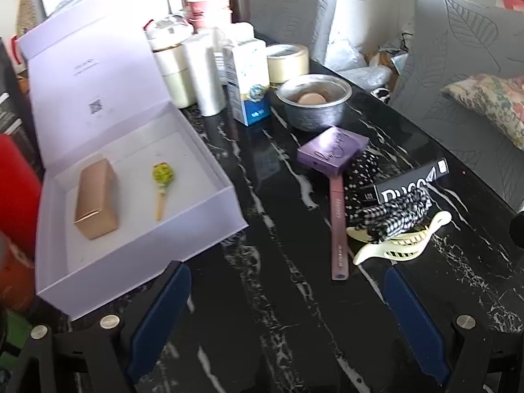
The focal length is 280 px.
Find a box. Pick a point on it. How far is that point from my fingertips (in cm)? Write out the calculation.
Where the fingertips would meet: pixel (284, 260), depth ≈ 13.1 cm
Box: pixel (245, 61), depth ≈ 33.3 cm
Forward = object depth - fingertip depth = 33.3 - 13.1 = 20.2 cm
Right of the fingertips ≈ -5.2 cm
Down from the fingertips ≈ -20.1 cm
Distance = √(forward² + right² + down²) = √(20.2² + (-5.2)² + (-20.1)²) = 29.0 cm
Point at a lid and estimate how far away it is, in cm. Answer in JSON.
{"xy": [87, 57], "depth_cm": 32.5}
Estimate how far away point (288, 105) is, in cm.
33.3
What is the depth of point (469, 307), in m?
0.191
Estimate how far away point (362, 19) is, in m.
1.862
